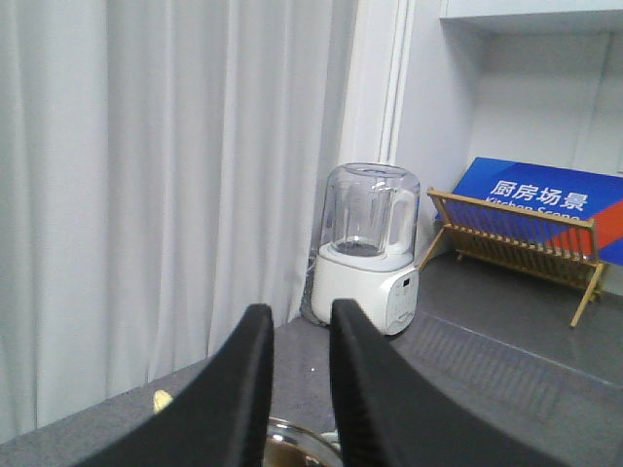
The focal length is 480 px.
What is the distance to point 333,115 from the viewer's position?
1.095 meters

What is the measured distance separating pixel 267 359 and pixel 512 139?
1668 mm

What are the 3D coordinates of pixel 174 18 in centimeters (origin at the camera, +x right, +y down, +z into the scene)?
(-18.7, -29.1, 72.9)

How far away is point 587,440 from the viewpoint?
788 mm

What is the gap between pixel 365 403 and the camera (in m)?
0.076

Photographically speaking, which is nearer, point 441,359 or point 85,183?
point 85,183

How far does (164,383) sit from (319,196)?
0.498 meters

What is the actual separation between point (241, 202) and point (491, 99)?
3.557ft

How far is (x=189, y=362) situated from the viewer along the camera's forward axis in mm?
915

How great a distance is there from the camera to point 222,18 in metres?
0.790

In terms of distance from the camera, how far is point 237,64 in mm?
825

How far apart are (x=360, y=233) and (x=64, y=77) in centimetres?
67.5

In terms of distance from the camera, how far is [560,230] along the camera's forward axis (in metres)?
1.245

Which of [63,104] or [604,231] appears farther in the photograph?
[604,231]

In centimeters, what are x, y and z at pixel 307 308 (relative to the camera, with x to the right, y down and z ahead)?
(1.8, 22.4, 111.5)

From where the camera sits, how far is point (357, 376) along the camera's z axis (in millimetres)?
84

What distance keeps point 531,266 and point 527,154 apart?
37.1 centimetres

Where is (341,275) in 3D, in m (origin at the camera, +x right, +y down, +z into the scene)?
(0.090, 0.136, 1.031)

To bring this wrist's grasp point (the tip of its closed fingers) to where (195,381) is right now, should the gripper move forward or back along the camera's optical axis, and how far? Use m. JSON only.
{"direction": "back", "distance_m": 0.038}

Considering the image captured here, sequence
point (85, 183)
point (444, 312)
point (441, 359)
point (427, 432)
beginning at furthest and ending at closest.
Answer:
point (444, 312), point (441, 359), point (85, 183), point (427, 432)

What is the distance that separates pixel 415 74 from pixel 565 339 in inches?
29.22

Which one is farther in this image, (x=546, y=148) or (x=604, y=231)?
(x=546, y=148)

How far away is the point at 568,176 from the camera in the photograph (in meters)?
1.450

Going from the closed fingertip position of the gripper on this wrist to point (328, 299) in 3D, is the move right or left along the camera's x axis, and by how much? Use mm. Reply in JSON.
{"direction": "right", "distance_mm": 64}

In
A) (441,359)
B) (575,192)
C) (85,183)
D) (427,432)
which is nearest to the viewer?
(427,432)

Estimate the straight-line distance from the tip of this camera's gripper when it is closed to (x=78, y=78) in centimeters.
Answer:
63.3

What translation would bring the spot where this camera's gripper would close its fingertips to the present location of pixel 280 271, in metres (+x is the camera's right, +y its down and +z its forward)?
(-0.040, 0.100, 0.926)
